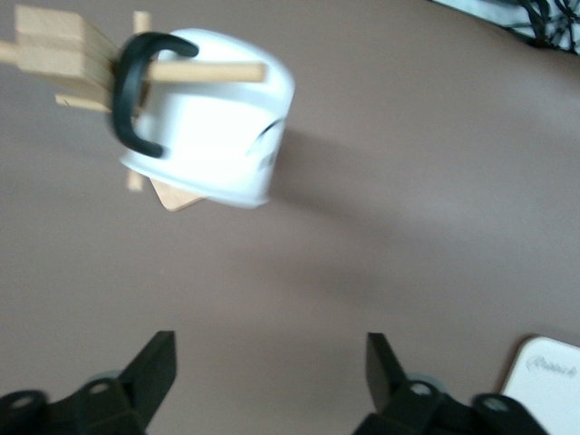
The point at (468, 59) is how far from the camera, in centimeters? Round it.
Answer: Around 50 cm.
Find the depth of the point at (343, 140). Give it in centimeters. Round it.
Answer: Around 50 cm.
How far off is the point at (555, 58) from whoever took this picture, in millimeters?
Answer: Around 511 mm.
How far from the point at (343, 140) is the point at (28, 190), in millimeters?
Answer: Around 435 mm.
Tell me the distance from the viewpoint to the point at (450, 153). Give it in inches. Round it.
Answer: Around 20 in.
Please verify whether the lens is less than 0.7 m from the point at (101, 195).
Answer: Yes.
